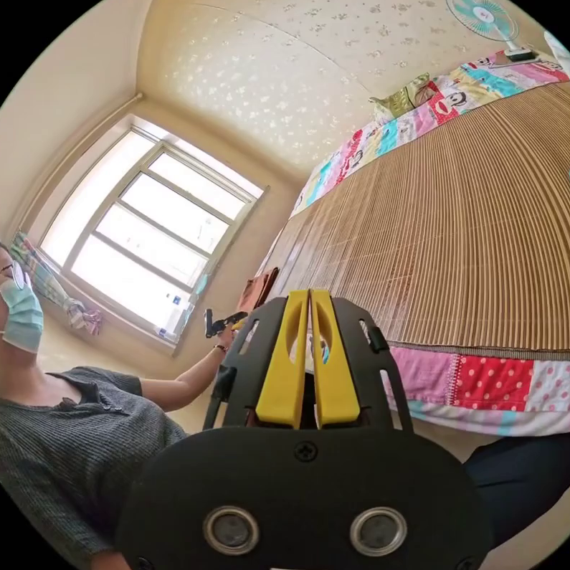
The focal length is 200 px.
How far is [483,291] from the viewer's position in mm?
210

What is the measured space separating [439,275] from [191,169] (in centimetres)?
251.6

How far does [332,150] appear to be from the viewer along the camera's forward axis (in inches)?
62.05

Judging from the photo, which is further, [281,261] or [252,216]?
[252,216]

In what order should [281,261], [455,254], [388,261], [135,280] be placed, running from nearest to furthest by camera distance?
[455,254] < [388,261] < [281,261] < [135,280]

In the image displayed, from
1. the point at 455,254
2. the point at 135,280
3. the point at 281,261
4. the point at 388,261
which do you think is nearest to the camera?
the point at 455,254

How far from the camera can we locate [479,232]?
24.8 cm

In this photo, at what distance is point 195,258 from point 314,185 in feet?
4.310

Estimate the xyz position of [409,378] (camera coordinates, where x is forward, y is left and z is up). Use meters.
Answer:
(0.255, -0.194, -0.146)

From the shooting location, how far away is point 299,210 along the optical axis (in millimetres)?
1446

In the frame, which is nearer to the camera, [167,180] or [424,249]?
[424,249]

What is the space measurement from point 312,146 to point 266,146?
51.3 centimetres

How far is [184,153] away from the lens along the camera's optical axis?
1862 millimetres

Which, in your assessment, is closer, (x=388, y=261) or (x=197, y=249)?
(x=388, y=261)

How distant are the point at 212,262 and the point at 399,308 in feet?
5.966

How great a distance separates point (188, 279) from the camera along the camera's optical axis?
1.862m

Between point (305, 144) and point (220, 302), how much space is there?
168.3 cm

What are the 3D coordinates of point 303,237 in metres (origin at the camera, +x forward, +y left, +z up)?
(1.039, -0.096, 0.251)

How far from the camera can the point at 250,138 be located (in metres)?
1.782

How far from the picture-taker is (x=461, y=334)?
212mm

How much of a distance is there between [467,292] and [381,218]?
1.232 feet

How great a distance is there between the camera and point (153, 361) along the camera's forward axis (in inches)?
60.02

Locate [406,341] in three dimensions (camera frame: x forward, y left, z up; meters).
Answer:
(0.288, -0.202, -0.093)
